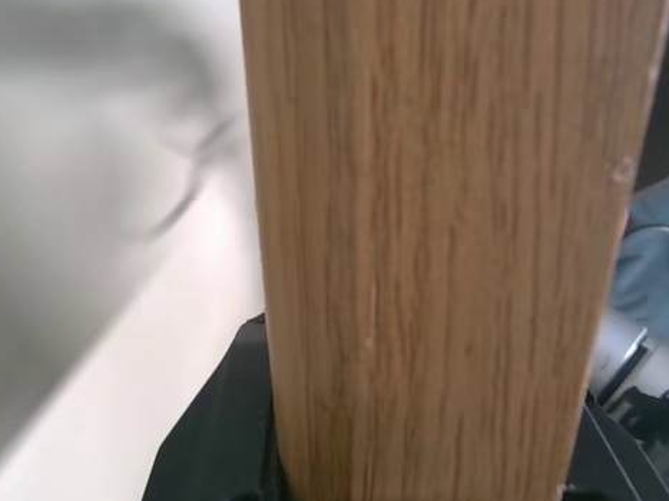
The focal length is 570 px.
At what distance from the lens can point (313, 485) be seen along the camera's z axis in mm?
58

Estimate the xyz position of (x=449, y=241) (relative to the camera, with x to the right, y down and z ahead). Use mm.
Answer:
(10, -1, 51)

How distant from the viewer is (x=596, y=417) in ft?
0.222

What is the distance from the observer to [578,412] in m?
0.055

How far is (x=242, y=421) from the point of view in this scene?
0.210ft

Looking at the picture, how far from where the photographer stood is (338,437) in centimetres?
5.5

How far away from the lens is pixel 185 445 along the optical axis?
0.061 meters

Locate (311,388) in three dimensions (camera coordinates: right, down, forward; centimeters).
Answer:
(-0.2, 1.3, 5.4)

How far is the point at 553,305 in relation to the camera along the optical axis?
52mm

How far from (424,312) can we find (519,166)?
1.5 cm

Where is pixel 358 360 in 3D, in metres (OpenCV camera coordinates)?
(0.002, 0.010, 0.053)

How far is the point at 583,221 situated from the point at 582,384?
0.016 meters

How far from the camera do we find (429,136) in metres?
0.049

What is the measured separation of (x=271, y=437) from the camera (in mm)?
62

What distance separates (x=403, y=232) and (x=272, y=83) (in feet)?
0.058

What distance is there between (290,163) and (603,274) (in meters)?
0.031

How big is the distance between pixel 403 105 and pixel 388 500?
39 mm
